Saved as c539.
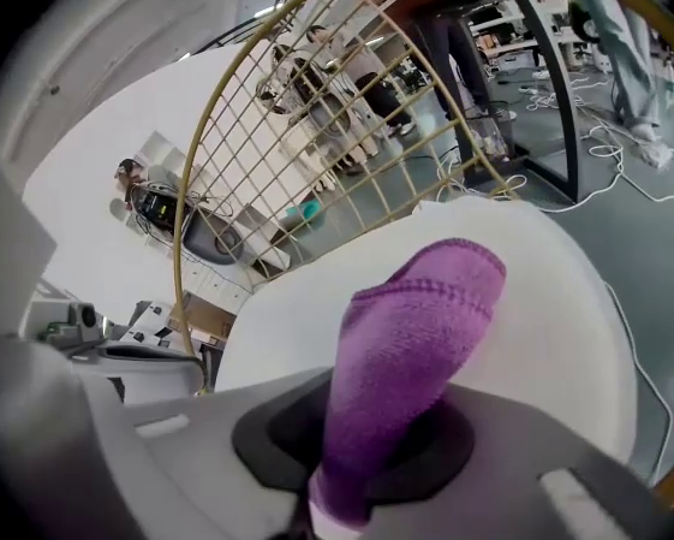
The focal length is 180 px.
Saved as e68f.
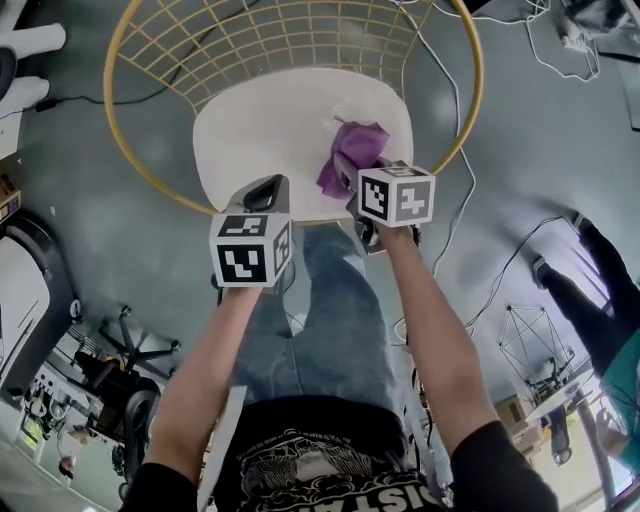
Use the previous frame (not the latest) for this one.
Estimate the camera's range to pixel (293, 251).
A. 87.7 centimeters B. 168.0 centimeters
B
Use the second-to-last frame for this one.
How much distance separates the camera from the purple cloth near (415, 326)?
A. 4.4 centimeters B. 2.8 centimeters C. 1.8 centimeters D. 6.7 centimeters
D
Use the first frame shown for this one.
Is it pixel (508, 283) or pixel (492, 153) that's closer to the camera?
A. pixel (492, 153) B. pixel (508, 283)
B
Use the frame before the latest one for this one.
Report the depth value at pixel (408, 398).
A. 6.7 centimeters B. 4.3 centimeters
A
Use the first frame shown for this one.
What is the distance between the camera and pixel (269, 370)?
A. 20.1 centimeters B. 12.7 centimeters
A
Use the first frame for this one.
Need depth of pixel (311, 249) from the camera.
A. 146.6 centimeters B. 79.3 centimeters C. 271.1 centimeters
A
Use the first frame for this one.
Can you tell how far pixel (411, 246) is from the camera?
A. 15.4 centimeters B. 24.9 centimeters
A
